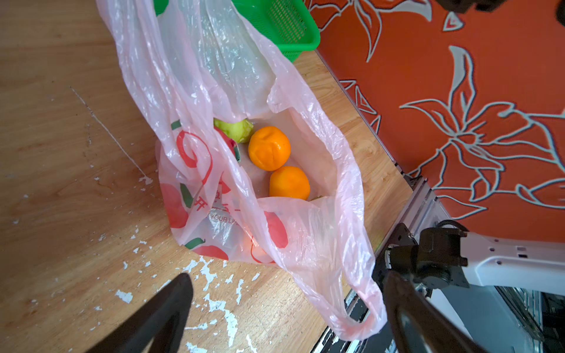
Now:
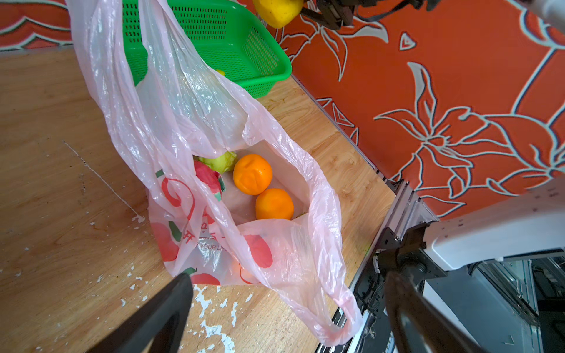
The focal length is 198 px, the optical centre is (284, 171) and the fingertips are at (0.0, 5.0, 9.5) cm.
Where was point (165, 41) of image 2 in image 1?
out of view
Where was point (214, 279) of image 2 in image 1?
[223, 253]
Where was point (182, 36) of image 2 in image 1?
out of view
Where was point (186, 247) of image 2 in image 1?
[197, 215]
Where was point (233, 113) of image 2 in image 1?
[259, 74]
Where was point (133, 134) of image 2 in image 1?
[148, 72]
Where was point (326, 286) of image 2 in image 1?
[351, 276]
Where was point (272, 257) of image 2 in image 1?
[287, 237]
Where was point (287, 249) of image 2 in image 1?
[304, 231]
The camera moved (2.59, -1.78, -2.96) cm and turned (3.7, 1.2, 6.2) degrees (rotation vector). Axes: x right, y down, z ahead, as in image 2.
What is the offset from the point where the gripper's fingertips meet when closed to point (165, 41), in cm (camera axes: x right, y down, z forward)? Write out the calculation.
Same point in image 1: out of view, so can't triangulate
Estimated depth ~ 19.8 cm
Right of the camera ~ -12.0 cm
Down from the camera ~ -12.2 cm
Offset = (right, down, depth) - fingertips = (-12.0, -12.2, 19.8) - (0.0, 5.0, 9.5) = (-12.0, -17.2, 10.3) cm
Between the fingers? no
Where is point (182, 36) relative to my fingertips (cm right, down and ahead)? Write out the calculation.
Same point in image 1: out of view, so can't triangulate
Estimated depth ~ 21.0 cm
Right of the camera ~ -11.0 cm
Down from the camera ~ -13.4 cm
Offset = (right, down, depth) - fingertips = (-11.0, -13.4, 21.0) - (0.0, 5.0, 9.5) = (-11.0, -18.4, 11.5) cm
Between the fingers? no
